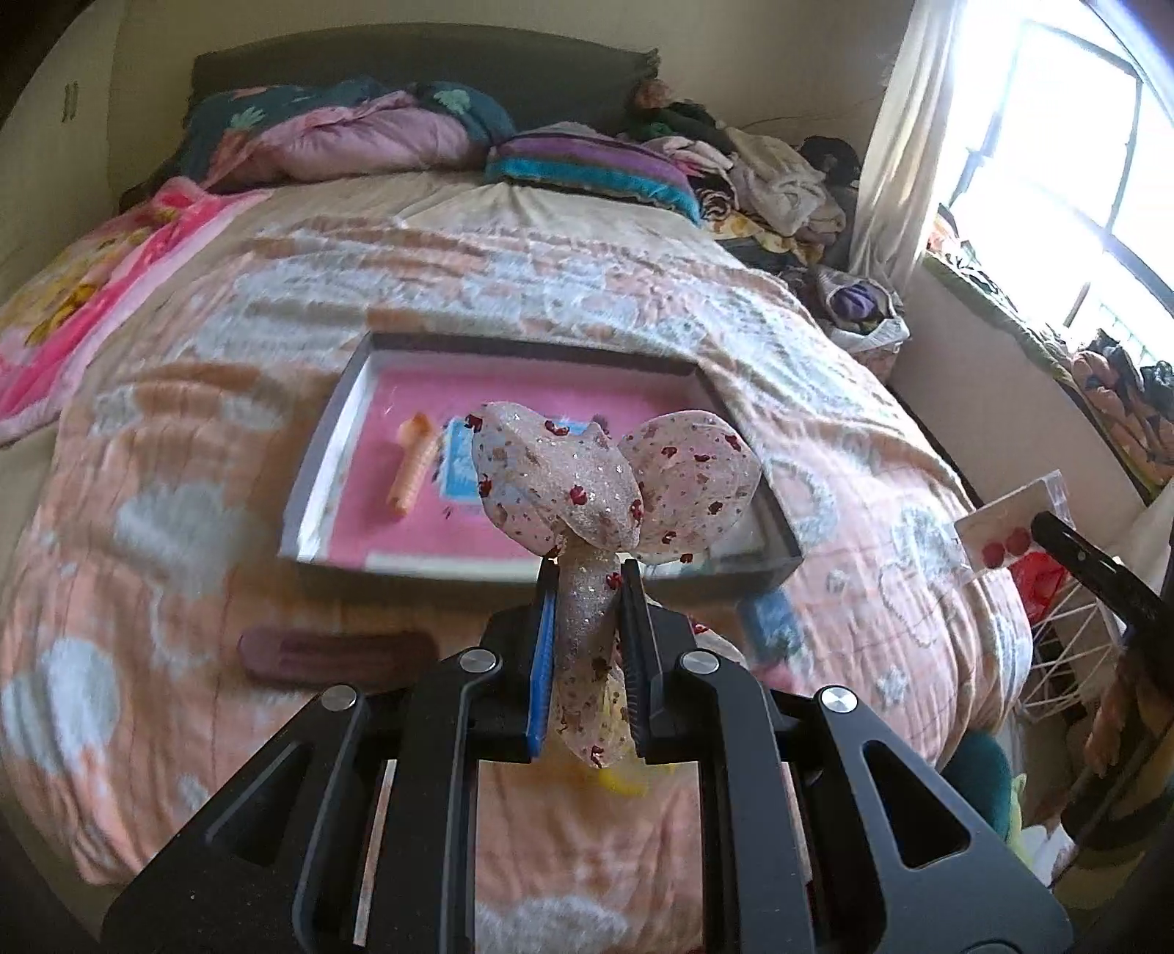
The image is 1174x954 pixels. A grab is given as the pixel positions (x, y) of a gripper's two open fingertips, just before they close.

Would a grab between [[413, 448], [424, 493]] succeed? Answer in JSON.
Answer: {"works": false, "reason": "too_narrow"}

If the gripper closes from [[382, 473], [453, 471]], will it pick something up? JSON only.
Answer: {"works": true}

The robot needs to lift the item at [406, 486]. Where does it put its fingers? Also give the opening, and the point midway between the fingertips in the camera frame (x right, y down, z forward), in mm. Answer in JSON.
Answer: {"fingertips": [[387, 469], [449, 470]], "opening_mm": 42, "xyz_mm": [-110, 2, 283]}

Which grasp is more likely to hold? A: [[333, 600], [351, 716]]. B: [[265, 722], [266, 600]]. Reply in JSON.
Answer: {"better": "B", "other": "slips"}

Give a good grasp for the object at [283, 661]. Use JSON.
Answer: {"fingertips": [[276, 705], [280, 611]]}

